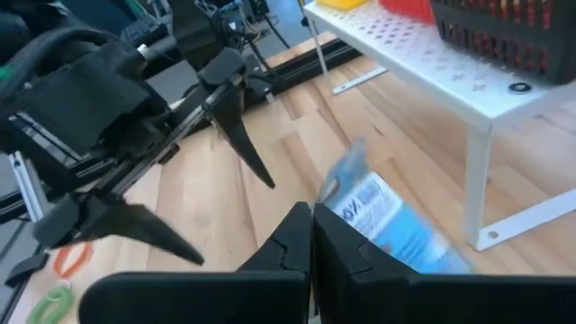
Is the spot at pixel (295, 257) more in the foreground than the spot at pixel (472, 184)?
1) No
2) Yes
2
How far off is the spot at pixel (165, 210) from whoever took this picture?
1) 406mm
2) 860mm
1
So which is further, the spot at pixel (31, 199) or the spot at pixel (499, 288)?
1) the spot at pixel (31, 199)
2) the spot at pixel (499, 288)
1
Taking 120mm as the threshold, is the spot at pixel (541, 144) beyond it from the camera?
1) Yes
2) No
1
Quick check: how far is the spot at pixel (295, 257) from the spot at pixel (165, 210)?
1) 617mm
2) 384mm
2
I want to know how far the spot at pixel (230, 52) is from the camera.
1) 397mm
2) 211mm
2
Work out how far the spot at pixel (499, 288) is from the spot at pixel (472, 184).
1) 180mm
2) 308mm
1
